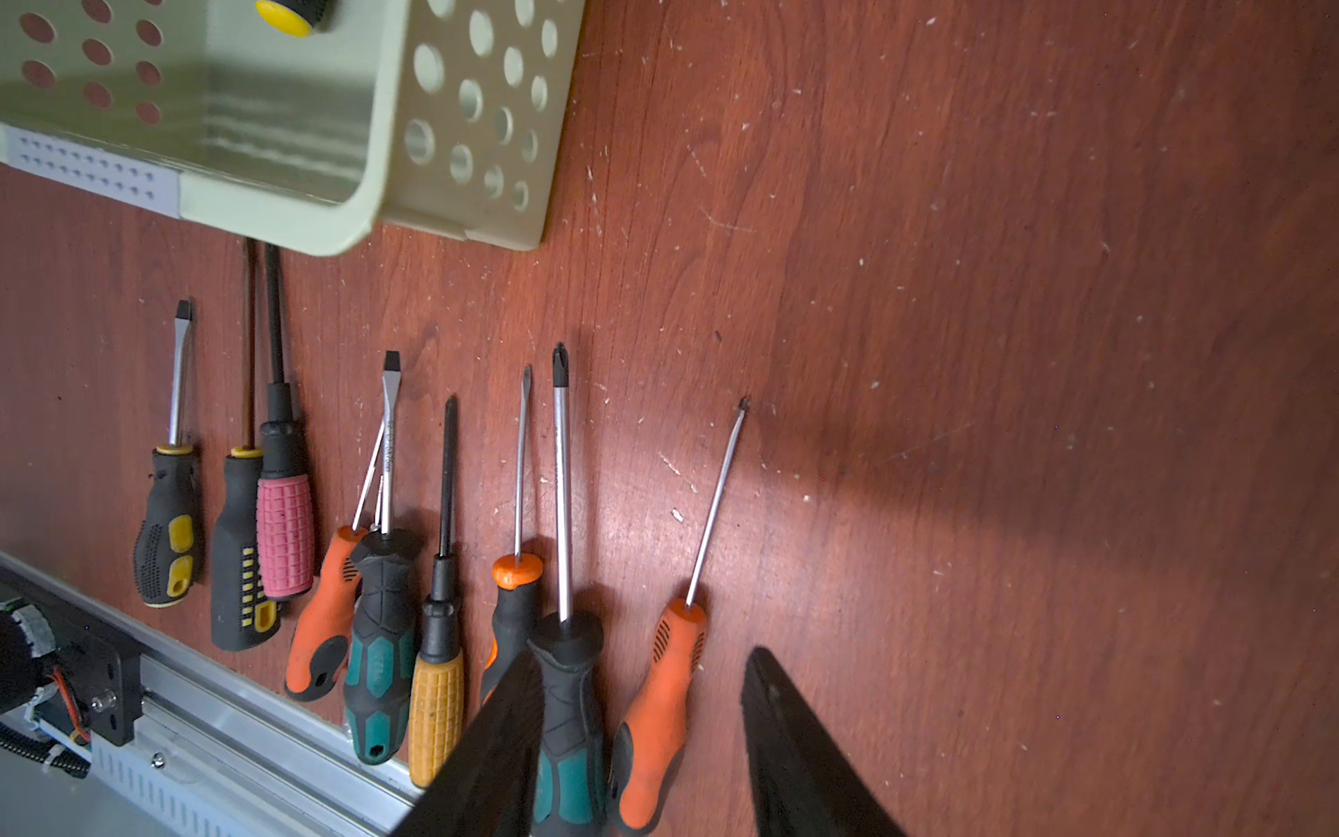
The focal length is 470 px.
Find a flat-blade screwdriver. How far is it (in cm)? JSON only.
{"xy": [518, 570], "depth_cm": 18.6}
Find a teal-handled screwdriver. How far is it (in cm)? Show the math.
Location: (379, 678)
Opposite edges: (375, 763), (395, 352)
Size in pixels = √((395 − 375)² + (763 − 352)²) = 411 px
Actual size ≈ 17.5 cm
Distance from the camera = focal length × actual size ÷ size in pixels = 470 × 17.5 ÷ 411 = 20.0 cm
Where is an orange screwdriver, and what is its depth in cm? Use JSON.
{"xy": [318, 649], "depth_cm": 22.1}
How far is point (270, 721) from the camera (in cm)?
27.2
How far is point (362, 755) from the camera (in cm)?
21.2
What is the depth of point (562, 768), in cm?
17.9
